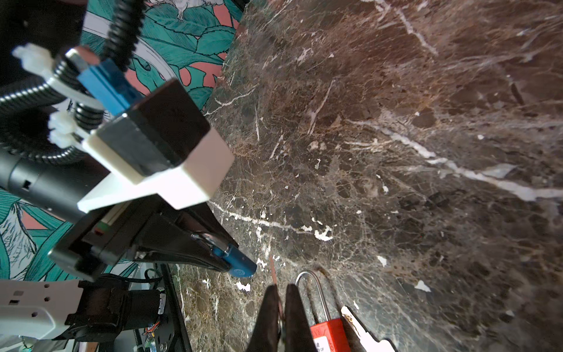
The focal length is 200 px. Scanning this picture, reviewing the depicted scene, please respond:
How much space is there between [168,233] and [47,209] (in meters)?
0.075

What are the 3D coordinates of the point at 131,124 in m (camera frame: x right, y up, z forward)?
(-0.053, 0.020, 0.071)

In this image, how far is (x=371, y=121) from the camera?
0.639ft

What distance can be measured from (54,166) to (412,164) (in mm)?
249

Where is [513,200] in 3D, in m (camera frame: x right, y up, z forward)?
(0.137, -0.010, 0.115)

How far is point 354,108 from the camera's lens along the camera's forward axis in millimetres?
214

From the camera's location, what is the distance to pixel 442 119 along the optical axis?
15.3cm

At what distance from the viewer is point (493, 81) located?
0.451ft

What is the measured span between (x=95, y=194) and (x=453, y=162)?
23.1 centimetres

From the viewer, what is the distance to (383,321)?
0.469 feet

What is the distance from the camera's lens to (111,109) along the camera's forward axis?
0.248 feet

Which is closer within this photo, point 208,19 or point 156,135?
point 156,135

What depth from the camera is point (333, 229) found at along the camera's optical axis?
0.627 ft

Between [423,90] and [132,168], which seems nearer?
[132,168]

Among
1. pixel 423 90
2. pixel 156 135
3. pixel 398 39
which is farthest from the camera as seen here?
pixel 398 39

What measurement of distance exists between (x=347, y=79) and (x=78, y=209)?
10.55 inches

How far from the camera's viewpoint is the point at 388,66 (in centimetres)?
19.9

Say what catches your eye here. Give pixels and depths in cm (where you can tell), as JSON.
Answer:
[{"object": "thin key", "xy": [273, 270]}, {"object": "blue padlock", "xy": [239, 264], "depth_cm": 17.5}]
